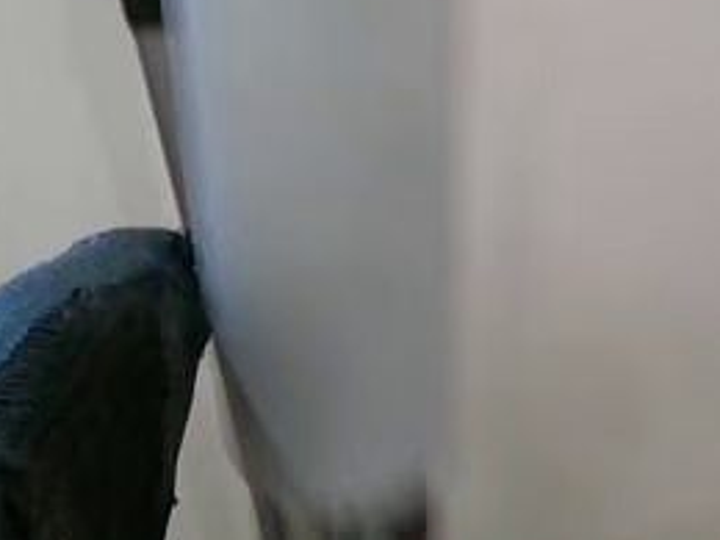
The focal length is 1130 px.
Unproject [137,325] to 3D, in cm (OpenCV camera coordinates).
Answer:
(-1.6, 0.4, 8.3)

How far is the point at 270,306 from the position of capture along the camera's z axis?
0.092 m

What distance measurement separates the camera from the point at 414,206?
9.2 centimetres

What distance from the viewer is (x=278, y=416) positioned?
0.320ft

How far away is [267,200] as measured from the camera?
0.089 m

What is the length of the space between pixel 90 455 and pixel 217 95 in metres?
0.028

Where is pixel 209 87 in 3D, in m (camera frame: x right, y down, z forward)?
(-0.012, -0.014, 0.087)

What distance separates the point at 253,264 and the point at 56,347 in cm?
2.0

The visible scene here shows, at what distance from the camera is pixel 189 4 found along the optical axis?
8.4 centimetres

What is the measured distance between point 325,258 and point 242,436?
23 millimetres

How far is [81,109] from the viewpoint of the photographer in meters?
0.534

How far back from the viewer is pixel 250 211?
8.9 cm

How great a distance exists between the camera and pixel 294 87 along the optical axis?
0.084 meters

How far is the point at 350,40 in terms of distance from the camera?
0.082 metres

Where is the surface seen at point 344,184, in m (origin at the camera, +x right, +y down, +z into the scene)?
(-0.001, -0.007, 0.088)
